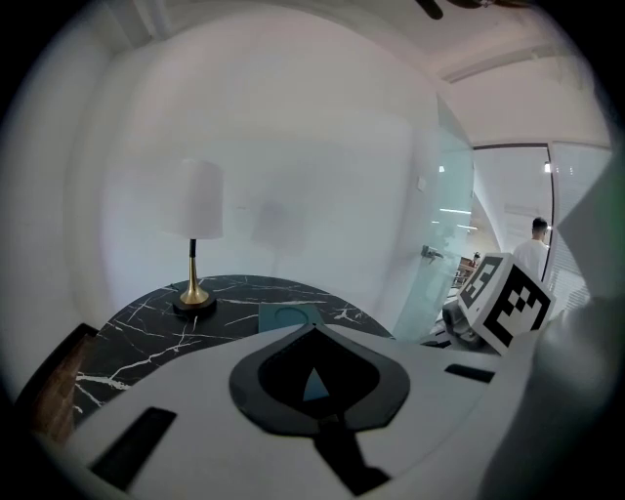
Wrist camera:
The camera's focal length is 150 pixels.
Q: Could you check which is nearer to the camera, point x=394, y=303 or point x=402, y=127? Reply in plain English.
A: I'd say point x=402, y=127.
Q: does point x=357, y=329 exceed 7 inches in distance from the camera
A: yes
Q: If I'm looking through this camera, how far away is point x=399, y=132? Roughly is fine. Reply in plain English.
A: 28 inches, roughly.
Q: From where this photo was taken, how far away is point x=294, y=182? Roughly is fine. Reply in plain English.
A: Roughly 24 inches from the viewpoint.
Q: am i right that point x=355, y=218 is further from camera than point x=258, y=228
A: yes
